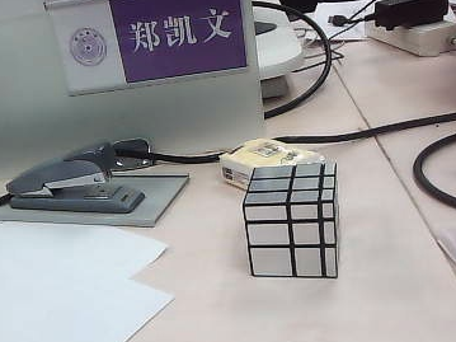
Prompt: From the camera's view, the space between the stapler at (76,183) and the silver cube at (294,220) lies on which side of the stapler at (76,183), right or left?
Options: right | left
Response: right

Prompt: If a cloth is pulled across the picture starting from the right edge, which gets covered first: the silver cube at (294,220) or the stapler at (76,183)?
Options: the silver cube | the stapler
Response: the silver cube

